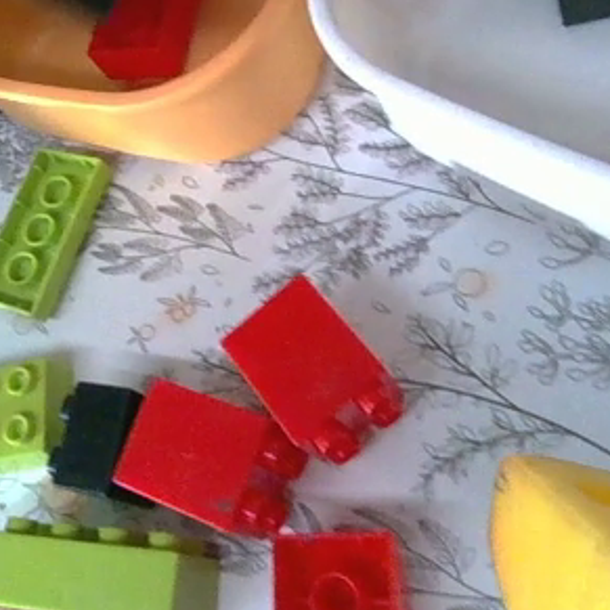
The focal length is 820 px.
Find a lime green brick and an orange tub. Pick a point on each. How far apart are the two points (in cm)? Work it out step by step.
Lime green brick: at (45, 229), depth ~ 31.3 cm
Orange tub: at (9, 45), depth ~ 35.4 cm
Gap in the image plane ~ 8.1 cm
Depth gap = 35.4 - 31.3 = 4.1 cm
Total distance = sqrt(gap in the image plane**2 + depth gap**2) = sqrt(8.1**2 + 4.1**2) = 9.1 cm
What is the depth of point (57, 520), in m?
0.266
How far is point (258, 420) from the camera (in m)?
0.223
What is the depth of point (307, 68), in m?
0.274
